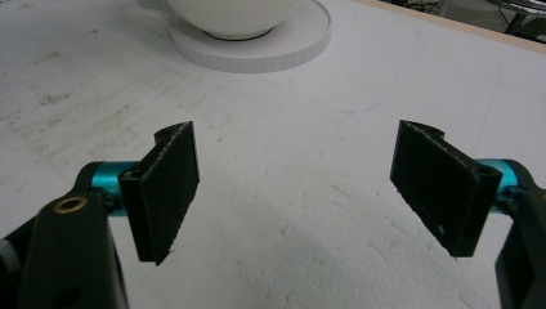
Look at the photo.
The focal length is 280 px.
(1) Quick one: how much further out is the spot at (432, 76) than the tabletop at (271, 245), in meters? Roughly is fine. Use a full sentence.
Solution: The camera's distance to the spot at (432, 76) is greater than its distance to the tabletop at (271, 245) by 0.10 m.
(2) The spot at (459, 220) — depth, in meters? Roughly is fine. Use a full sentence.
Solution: By my estimate, the spot at (459, 220) is 0.08 m from the camera.
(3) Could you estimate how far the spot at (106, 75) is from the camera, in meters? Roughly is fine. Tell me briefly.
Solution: The camera depth at the spot at (106, 75) is 0.24 m.
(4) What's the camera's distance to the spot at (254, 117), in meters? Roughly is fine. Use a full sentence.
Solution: From the lens, the spot at (254, 117) is about 0.21 m away.
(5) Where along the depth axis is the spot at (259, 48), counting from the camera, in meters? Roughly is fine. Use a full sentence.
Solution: The spot at (259, 48) appears at a camera distance of 0.25 m.
